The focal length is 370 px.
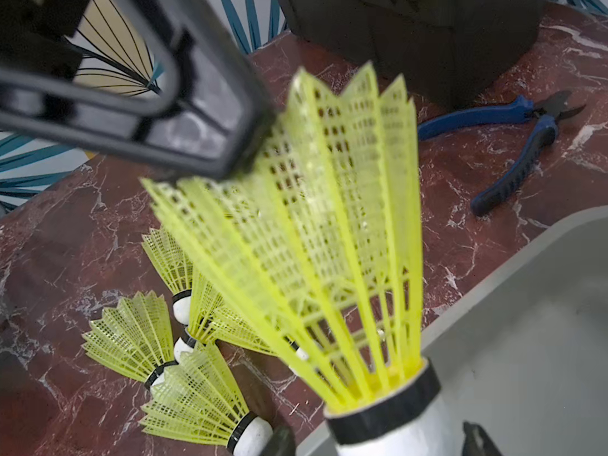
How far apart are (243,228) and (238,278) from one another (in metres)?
0.010

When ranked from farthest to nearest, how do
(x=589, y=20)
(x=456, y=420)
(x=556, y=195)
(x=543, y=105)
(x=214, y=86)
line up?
(x=589, y=20) > (x=543, y=105) > (x=556, y=195) > (x=456, y=420) > (x=214, y=86)

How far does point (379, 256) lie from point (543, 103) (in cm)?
33.6

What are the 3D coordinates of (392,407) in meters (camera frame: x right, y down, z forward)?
(0.017, 0.032, 0.070)

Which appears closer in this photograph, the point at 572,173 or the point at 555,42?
the point at 572,173

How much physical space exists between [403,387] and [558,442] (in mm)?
197

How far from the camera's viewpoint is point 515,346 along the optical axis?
228mm

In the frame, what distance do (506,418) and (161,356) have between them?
0.255 m

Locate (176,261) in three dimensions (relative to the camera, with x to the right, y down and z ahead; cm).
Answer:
(-10.4, 2.7, 34.7)

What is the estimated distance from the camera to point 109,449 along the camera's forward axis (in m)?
0.320

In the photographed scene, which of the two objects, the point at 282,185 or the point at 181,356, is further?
the point at 181,356

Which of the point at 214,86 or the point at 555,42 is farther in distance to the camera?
the point at 555,42

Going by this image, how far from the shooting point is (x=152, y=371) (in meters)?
0.310

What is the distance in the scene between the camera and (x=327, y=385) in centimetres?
7.9

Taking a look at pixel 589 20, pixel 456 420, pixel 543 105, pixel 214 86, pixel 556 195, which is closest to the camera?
pixel 214 86

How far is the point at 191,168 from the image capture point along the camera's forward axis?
0.068m

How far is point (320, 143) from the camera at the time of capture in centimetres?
6.8

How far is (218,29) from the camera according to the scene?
0.064 meters

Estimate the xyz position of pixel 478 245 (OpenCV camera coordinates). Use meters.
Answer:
(0.141, 0.013, 0.282)

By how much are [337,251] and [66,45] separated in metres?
0.091

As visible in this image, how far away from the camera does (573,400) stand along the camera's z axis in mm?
200

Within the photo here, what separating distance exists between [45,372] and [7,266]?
18.1 cm

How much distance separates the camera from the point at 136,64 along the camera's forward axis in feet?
2.036
